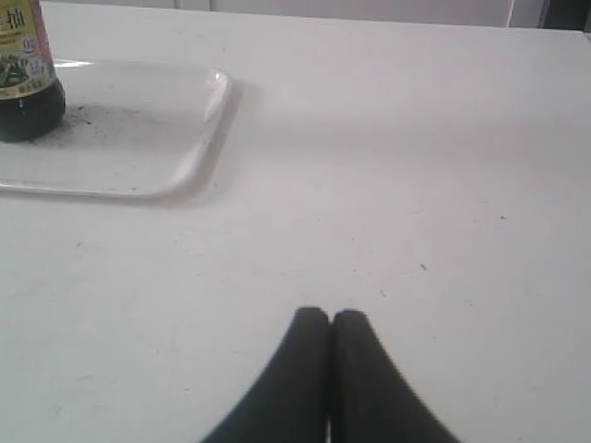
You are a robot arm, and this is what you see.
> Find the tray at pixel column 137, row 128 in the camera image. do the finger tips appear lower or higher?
lower
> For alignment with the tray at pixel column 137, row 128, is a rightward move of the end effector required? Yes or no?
no
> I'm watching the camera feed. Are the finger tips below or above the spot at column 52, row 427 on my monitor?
above
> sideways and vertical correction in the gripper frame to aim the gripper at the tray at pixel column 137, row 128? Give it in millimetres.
left 146, then down 52
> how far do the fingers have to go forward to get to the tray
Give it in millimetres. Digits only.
372
